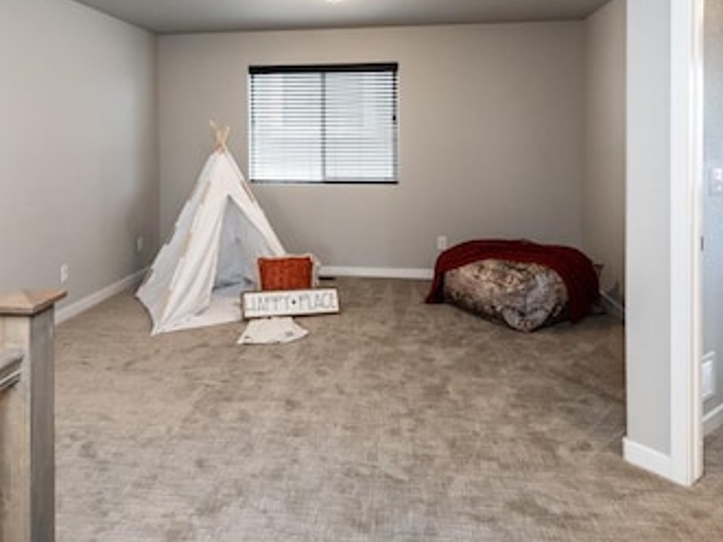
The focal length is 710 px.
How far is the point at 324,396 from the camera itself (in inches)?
144

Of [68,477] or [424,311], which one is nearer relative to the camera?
[68,477]

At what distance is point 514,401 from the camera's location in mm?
3713

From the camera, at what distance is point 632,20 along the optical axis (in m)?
2.91

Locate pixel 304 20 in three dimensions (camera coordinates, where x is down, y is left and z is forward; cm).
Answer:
(-216, 49, 589)

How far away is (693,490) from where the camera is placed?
2.91 meters

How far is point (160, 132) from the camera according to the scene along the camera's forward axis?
21.7ft

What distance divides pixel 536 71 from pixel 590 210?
1.31m

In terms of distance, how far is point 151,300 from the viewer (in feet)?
17.3

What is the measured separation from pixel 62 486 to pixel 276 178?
14.7ft

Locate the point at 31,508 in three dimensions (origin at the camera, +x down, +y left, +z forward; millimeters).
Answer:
(481, 671, 1407)

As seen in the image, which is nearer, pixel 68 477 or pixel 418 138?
pixel 68 477

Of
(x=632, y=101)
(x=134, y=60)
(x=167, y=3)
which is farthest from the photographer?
(x=134, y=60)

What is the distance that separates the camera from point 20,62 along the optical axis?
4.09 m

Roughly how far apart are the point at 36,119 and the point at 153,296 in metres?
1.66

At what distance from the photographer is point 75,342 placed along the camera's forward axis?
14.4 feet

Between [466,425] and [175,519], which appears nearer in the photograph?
[175,519]

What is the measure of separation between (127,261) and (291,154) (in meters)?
1.86

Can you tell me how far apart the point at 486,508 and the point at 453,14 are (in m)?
4.31

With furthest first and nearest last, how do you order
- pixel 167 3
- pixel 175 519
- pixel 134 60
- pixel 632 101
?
1. pixel 134 60
2. pixel 167 3
3. pixel 632 101
4. pixel 175 519

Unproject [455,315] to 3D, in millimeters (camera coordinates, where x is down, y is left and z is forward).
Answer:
(303, -645, 5376)

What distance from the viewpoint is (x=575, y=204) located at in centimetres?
669

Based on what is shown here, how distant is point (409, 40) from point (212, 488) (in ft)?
15.9
